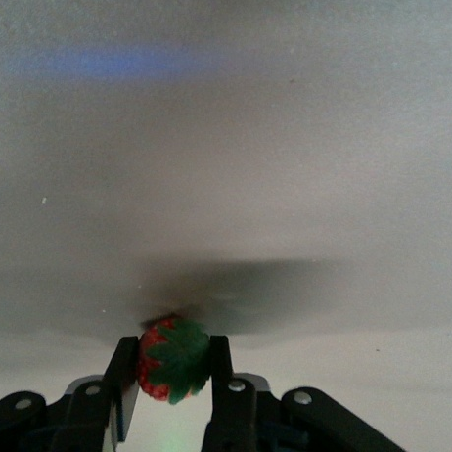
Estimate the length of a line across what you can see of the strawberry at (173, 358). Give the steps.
Actual span ≈ 3.3 cm
Edges: (173, 315), (173, 403)
Apparent span = 403 − 315 = 88 px
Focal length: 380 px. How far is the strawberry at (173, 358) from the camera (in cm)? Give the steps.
Depth = focal length × actual span / apparent span = 380 × 3.3 / 88 = 14.2 cm
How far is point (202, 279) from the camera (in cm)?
14.4
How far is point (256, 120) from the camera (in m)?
0.102
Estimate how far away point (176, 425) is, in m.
0.230
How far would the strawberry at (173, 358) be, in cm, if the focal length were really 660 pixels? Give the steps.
Depth = focal length × actual span / apparent span = 660 × 3.3 / 88 = 24.8 cm
